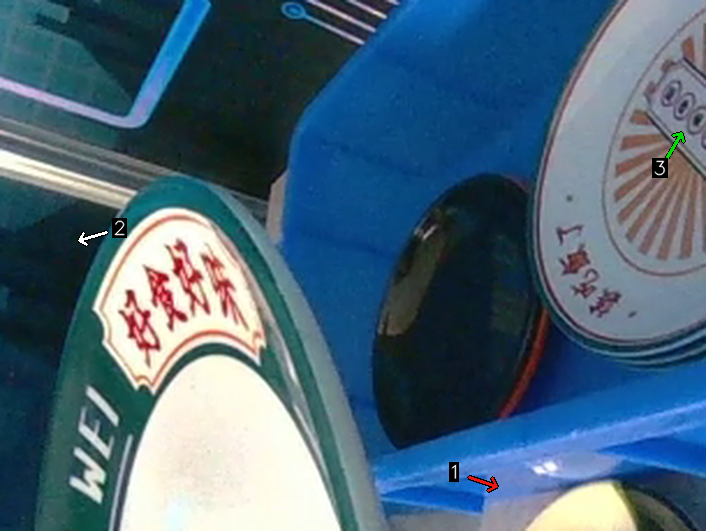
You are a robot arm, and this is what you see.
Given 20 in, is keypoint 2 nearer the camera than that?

No

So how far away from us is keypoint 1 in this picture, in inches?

15 in

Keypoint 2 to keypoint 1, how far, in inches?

25 in

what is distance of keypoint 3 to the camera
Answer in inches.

14 in

